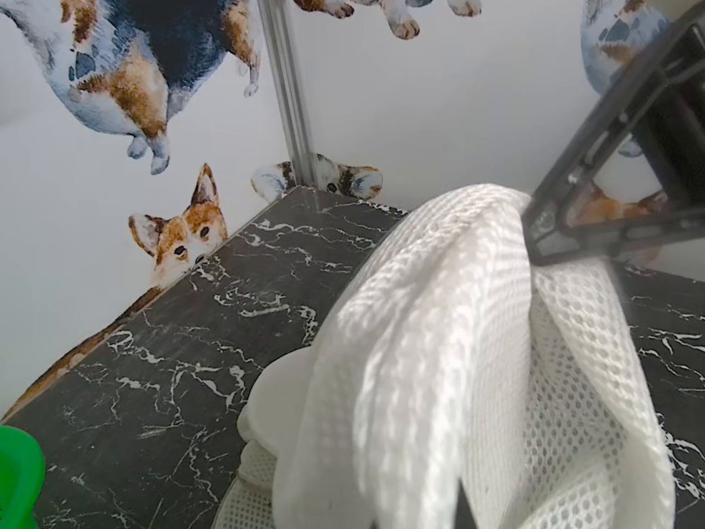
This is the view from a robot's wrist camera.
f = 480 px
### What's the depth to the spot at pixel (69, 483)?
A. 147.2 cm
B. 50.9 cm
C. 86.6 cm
B

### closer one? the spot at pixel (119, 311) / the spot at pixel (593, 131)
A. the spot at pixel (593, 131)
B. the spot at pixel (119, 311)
A

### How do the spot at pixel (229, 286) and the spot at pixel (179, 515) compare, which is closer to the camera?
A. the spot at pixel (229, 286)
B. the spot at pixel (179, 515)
B

